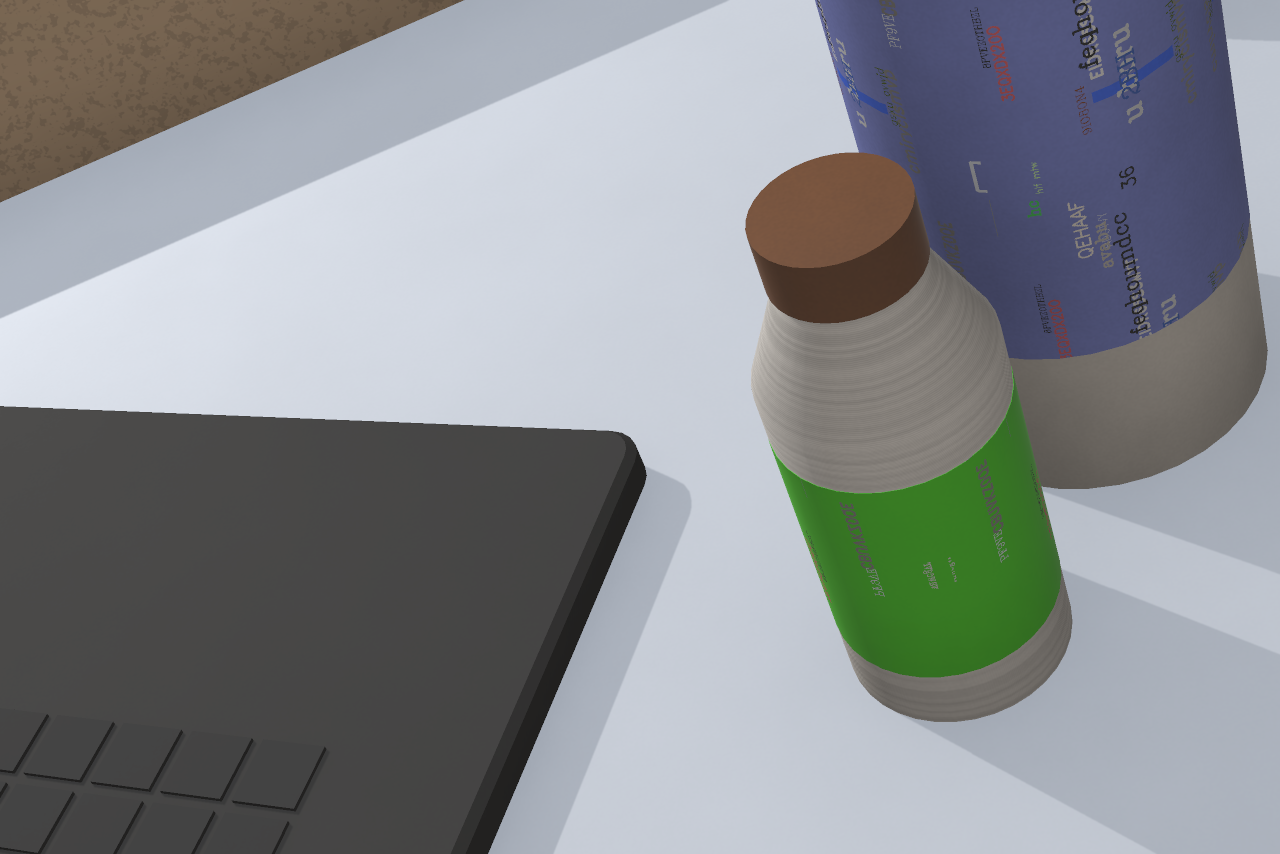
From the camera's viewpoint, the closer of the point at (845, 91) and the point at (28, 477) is the point at (845, 91).
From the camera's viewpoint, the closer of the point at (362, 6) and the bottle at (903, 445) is the bottle at (903, 445).
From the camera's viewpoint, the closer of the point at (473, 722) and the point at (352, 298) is the point at (473, 722).
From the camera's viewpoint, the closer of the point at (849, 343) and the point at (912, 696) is the point at (849, 343).
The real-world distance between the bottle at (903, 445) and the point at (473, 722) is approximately 13 centimetres.
